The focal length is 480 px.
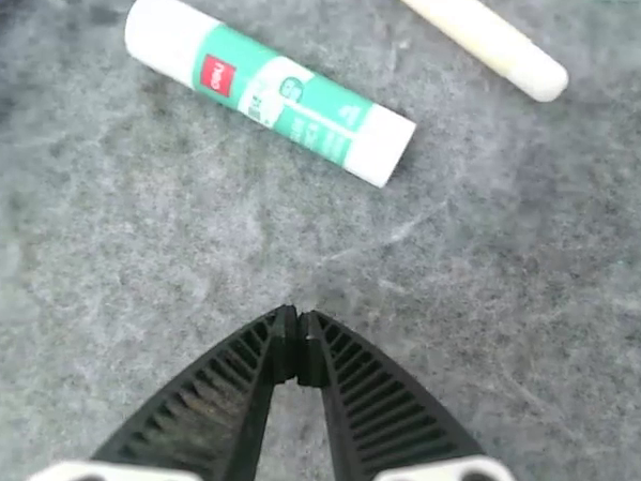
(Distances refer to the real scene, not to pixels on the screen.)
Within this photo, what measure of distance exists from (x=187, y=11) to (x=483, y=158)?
9.3 centimetres

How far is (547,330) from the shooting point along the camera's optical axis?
0.137 metres

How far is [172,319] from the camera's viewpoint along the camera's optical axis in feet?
0.459

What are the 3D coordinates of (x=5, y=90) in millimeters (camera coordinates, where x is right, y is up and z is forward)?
(-95, 45, 149)

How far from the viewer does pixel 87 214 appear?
0.144m

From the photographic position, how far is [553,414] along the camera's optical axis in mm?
134

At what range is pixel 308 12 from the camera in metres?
0.151

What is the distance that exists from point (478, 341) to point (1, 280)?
0.138 metres

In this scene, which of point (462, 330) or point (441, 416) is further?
point (462, 330)

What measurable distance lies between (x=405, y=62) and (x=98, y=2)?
0.316ft

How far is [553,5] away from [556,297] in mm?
91

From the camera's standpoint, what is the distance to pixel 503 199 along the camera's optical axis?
14.2cm

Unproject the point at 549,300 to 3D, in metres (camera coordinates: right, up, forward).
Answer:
(0.066, -0.017, 0.138)

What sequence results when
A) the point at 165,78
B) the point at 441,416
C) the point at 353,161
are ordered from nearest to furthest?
the point at 441,416 → the point at 353,161 → the point at 165,78

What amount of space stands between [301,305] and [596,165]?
0.098m

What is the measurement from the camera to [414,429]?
0.088 m

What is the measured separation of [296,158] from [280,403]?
0.234ft

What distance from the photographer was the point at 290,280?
141mm

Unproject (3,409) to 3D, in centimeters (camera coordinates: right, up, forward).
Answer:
(-8.8, -4.7, 13.7)

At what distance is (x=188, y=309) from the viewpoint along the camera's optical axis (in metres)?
0.140

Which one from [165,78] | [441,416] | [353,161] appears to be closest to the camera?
[441,416]

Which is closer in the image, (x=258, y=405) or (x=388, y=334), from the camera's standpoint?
(x=258, y=405)

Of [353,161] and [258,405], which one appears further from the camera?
[353,161]
